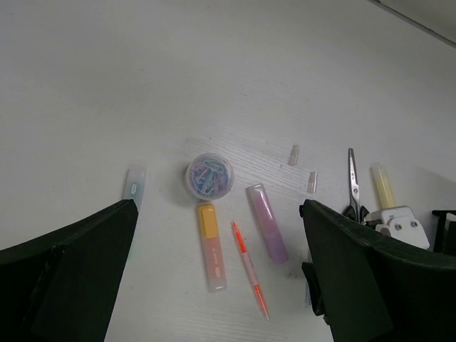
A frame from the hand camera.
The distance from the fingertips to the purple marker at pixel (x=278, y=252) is eleven inches.
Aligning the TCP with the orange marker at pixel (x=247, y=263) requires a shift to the right.
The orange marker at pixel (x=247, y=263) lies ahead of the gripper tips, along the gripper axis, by three inches.
